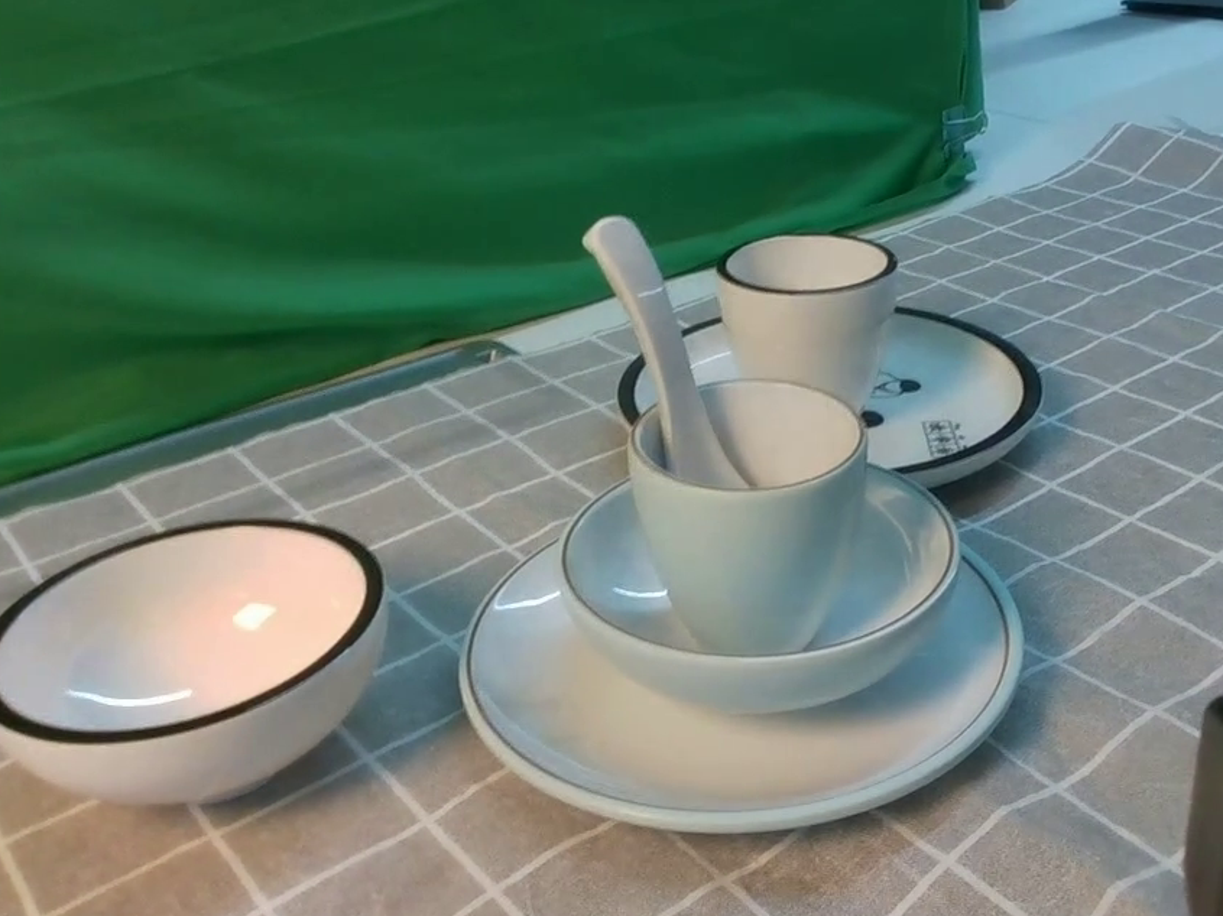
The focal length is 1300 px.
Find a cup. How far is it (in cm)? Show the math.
Position in the image: (752, 543)
Edges: (638, 517), (859, 517)
Span in pixels = 859 - 638 = 221 px
True span ≈ 6.7 cm
Depth = focal length * true span / span in pixels = 1300 * 6.7 / 221 = 39.4 cm
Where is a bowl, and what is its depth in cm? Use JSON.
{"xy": [174, 666], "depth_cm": 40.4}
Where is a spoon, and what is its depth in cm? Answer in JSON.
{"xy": [618, 244], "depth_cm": 35.5}
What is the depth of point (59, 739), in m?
0.34
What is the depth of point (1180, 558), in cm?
49.3
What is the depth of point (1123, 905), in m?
0.34
